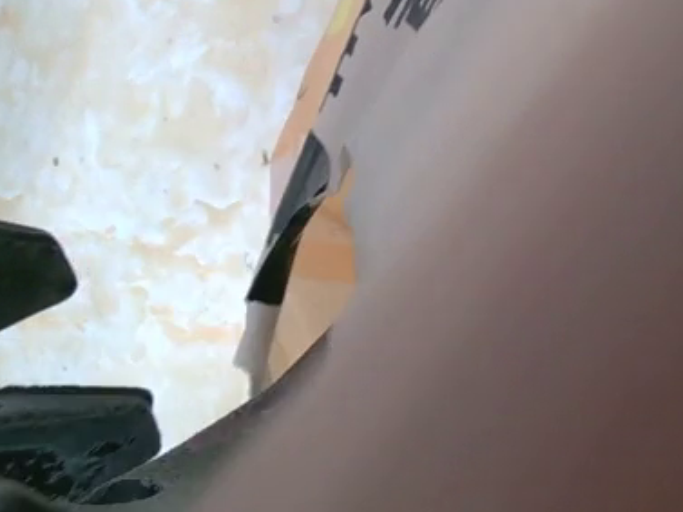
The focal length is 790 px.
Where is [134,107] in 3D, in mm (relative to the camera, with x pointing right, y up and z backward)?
(-101, 74, -403)

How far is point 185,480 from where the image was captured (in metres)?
0.08

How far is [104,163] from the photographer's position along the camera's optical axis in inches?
16.36

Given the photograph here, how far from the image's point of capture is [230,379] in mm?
373

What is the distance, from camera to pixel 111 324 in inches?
16.30

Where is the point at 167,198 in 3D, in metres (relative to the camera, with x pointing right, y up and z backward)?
(-0.082, 0.028, -0.392)

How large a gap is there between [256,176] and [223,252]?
39mm

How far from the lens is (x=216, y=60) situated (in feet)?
1.23

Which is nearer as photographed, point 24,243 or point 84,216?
point 24,243

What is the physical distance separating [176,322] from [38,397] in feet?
0.96

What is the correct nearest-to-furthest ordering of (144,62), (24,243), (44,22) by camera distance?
(24,243), (144,62), (44,22)

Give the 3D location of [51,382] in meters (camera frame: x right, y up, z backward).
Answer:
(-0.154, -0.068, -0.447)

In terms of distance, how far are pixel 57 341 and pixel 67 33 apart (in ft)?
0.53

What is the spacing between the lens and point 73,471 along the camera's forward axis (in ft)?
0.35

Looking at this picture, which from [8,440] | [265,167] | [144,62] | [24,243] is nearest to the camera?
[8,440]

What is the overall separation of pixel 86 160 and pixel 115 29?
68 millimetres

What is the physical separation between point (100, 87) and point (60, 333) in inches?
5.12

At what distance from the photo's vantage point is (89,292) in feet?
1.39

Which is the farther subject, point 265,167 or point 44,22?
point 44,22

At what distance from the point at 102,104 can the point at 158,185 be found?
2.25 inches

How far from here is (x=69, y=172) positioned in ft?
1.41

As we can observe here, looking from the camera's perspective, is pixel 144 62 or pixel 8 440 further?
pixel 144 62

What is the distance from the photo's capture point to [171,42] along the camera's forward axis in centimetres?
38.9
